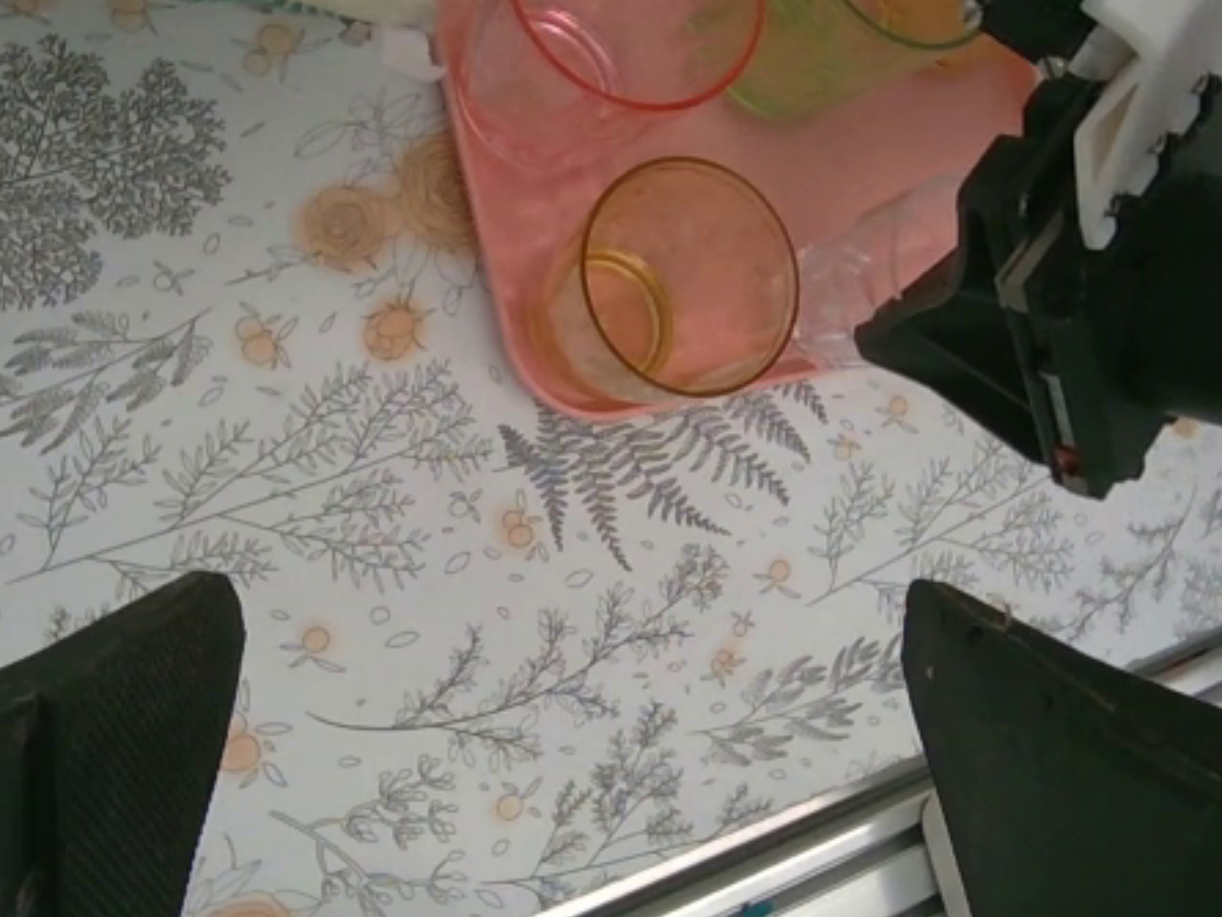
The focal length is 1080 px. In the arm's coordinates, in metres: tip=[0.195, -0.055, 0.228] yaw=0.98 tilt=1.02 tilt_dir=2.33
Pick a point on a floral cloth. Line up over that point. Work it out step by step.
Floral cloth: at (23, 352)
Where the gripper would land: (342, 587)
Gap right in the image ≈ -0.100 m
Gap up in the image ≈ 0.072 m
Image right, in the arm's axes = (cos(yaw), sin(yaw)) = (cos(0.98), sin(0.98)) = (0.557, 0.830)
Image up, in the arm's axes = (-sin(yaw), cos(yaw)) = (-0.830, 0.557)
Move = gap right × image right + gap up × image up = -0.100 × (0.557, 0.830) + 0.072 × (-0.830, 0.557) = (-0.115, -0.043) m
New position = tip + move = (0.195, -0.055) + (-0.115, -0.043) = (0.080, -0.098) m
Length of the move = √((-0.115)² + (-0.043)²) = 0.123 m
Already lined up (within 0.02 m)? 0.123 ≥ 0.02, so no
